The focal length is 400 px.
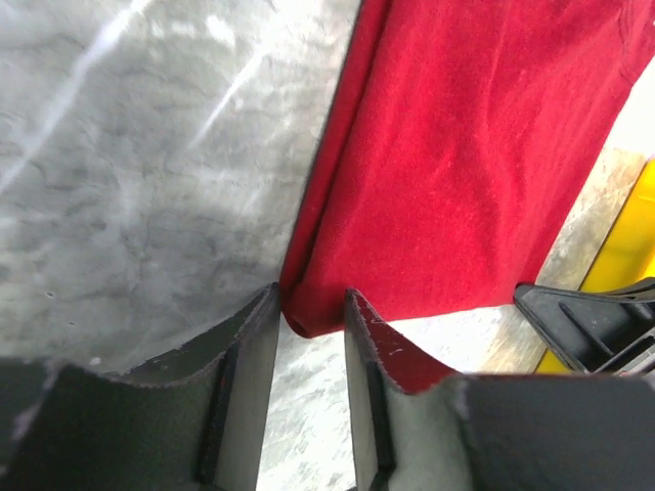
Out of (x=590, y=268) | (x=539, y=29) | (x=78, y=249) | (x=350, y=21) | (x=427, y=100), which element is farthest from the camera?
(x=590, y=268)

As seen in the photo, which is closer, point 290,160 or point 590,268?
point 290,160

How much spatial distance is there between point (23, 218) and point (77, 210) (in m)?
0.011

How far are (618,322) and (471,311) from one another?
0.112 meters

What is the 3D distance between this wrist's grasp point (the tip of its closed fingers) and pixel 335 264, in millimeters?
15

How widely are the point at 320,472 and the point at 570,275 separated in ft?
1.159

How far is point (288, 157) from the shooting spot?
0.132 m

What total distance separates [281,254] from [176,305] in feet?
0.134

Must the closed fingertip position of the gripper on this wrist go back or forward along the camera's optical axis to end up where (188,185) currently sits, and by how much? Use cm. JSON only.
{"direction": "back", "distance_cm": 3.5}

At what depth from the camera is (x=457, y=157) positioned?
0.574 feet

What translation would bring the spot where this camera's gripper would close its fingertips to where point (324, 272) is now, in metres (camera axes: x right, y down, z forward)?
(0.006, -0.008, 0.003)

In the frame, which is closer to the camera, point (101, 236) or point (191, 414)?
point (191, 414)

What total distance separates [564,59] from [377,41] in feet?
0.408

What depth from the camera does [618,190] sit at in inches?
16.96

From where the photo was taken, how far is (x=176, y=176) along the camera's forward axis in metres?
0.111

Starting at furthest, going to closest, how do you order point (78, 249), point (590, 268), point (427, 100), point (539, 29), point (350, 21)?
point (590, 268) > point (539, 29) > point (427, 100) > point (350, 21) > point (78, 249)

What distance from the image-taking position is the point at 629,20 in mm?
240

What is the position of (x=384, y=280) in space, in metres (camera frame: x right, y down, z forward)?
(0.026, 0.015, 0.180)

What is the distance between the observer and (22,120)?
0.084m

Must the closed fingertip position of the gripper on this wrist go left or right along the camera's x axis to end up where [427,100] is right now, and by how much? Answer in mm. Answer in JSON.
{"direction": "right", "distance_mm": 44}

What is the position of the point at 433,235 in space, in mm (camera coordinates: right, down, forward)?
(51, -6, 189)

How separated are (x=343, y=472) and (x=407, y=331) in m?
0.105

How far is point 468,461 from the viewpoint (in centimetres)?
3.4

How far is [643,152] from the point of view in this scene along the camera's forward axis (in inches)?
17.08

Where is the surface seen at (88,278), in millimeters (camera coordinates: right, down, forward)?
(-63, 8, 106)

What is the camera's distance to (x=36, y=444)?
0.111ft

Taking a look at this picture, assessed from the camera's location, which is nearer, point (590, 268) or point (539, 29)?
point (539, 29)
